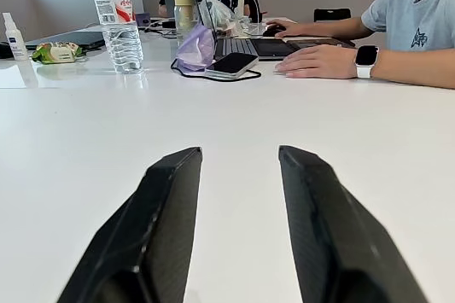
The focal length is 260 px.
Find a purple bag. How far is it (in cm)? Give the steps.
Position in the image: (196, 51)
Endpoints: (179, 47), (213, 47)
Apparent span = 213 - 179 = 34 px
True span: about 7.5 cm
Depth = focal length * true span / apparent span = 260 * 7.5 / 34 = 57.4 cm
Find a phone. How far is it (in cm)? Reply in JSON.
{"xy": [232, 66], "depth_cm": 58.3}
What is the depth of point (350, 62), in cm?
54.6
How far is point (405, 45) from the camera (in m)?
0.75
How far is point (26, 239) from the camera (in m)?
0.20
